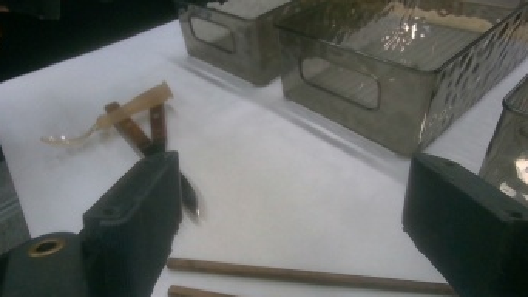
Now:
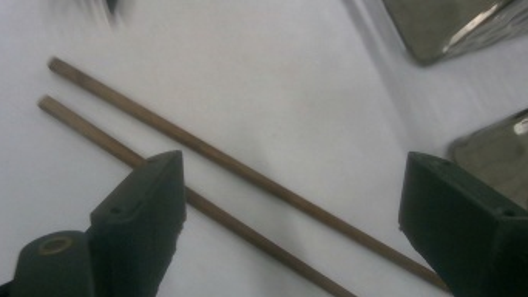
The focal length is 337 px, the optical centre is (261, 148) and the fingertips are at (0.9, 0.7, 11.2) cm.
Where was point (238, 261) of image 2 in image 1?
out of view
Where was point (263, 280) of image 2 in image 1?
out of view
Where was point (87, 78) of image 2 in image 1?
[195, 261]
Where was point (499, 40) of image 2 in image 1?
[452, 121]
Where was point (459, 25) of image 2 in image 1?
[417, 125]
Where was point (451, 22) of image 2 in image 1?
[411, 125]
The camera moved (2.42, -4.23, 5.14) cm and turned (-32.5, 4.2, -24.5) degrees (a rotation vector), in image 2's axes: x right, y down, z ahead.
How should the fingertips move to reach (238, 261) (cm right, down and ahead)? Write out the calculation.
Match in image 1: out of view, so can't triangulate
Depth by eye ≈ 15.1 cm
Right of the camera = (x - centre x) * depth / focal length = (238 - 261) * 15.1 / 337 = -1.0 cm
Down from the camera = (y - centre y) * depth / focal length = (261 - 148) * 15.1 / 337 = 5.1 cm
Offset = (right, down, depth) - fingertips = (-1.0, 5.1, 15.1) - (0.9, 0.7, 11.2) = (-1.9, 4.4, 3.9) cm
If I closed now, would that point be between the fingertips? no
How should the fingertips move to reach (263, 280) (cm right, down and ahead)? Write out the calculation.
Match in image 1: out of view, so can't triangulate
Depth by eye ≈ 15.1 cm
Right of the camera = (x - centre x) * depth / focal length = (263 - 261) * 15.1 / 337 = 0.1 cm
Down from the camera = (y - centre y) * depth / focal length = (280 - 148) * 15.1 / 337 = 5.9 cm
Offset = (right, down, depth) - fingertips = (0.1, 5.9, 15.1) - (0.9, 0.7, 11.2) = (-0.8, 5.2, 3.9) cm
If I closed now, would that point be between the fingertips? no
